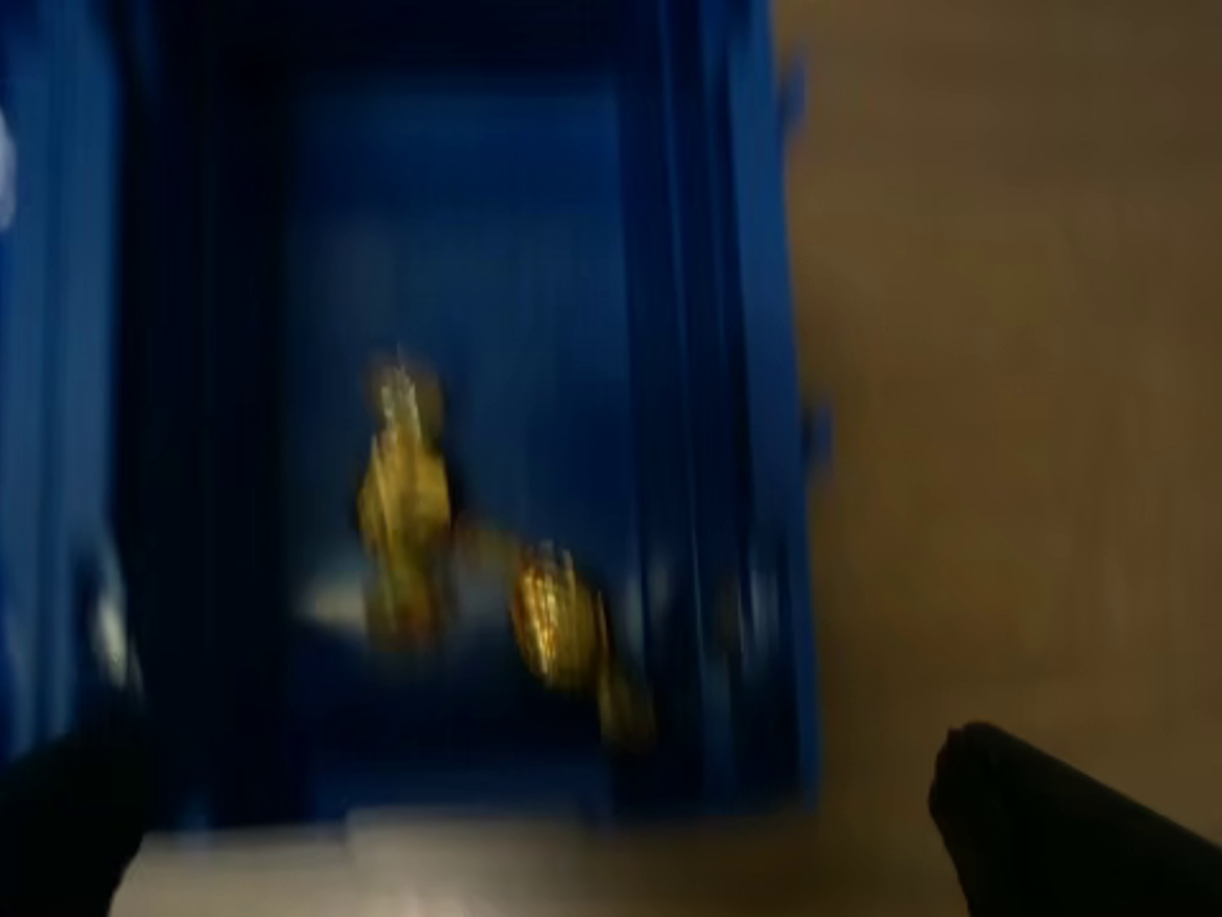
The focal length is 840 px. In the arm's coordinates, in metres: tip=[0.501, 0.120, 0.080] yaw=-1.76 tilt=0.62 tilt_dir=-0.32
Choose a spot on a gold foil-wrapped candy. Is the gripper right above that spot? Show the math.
Gold foil-wrapped candy: at (403, 500)
Spot straight below the gripper: (524, 651)
Gap right in the picture ≈ -0.026 m
Gap up in the picture ≈ 0.032 m
Picture right, in the arm's axes = (cos(yaw), sin(yaw)) = (cos(-1.76), sin(-1.76)) = (-0.188, -0.982)
Picture up, in the arm's axes = (-sin(yaw), cos(yaw)) = (0.982, -0.188)
Move = gap right × picture right + gap up × picture up = -0.026 × (-0.188, -0.982) + 0.032 × (0.982, -0.188) = (0.036, 0.020) m
Target = tip + move = (0.501, 0.120) + (0.036, 0.020) = (0.537, 0.140) m
Distance to move = √(0.036² + 0.020²) = 0.041 m
Lined up (within 0.02 m)? 0.041 ≥ 0.02, so no
